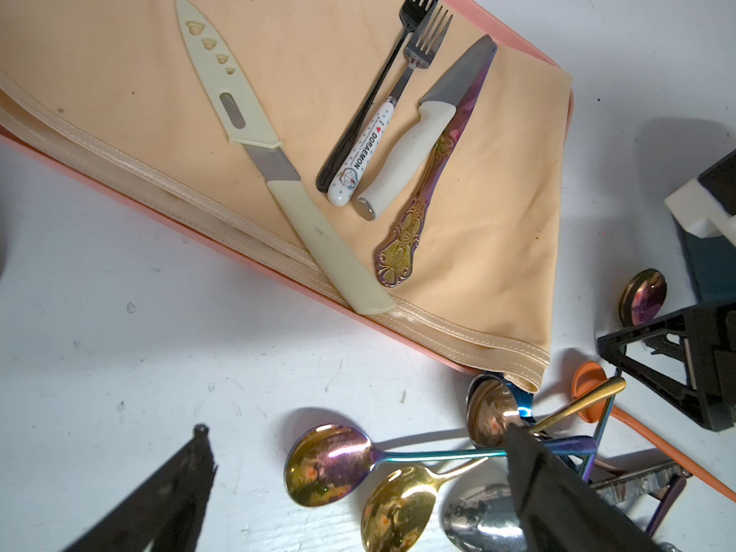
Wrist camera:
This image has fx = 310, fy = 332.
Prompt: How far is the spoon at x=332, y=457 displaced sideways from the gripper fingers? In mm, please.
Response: Left: 15 millimeters

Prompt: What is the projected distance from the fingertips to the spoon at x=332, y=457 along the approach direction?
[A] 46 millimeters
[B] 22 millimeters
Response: A

